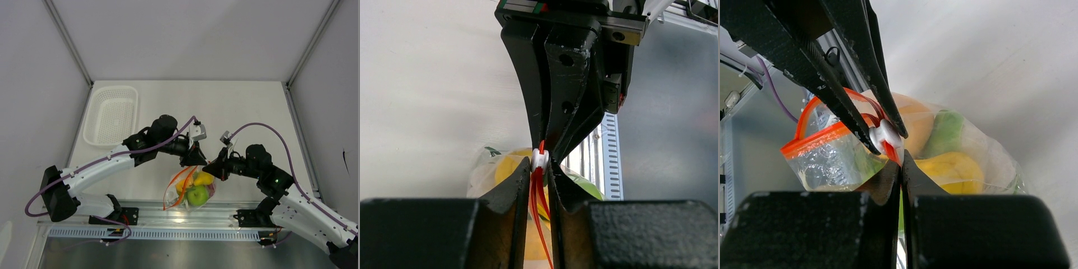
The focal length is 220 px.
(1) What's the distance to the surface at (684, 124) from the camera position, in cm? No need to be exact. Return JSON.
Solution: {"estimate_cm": 52}
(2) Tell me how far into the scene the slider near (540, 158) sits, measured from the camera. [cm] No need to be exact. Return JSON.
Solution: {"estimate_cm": 15}
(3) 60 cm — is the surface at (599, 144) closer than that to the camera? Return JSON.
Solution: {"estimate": true}
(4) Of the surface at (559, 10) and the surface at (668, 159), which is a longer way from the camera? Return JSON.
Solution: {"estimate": "surface at (668, 159)"}
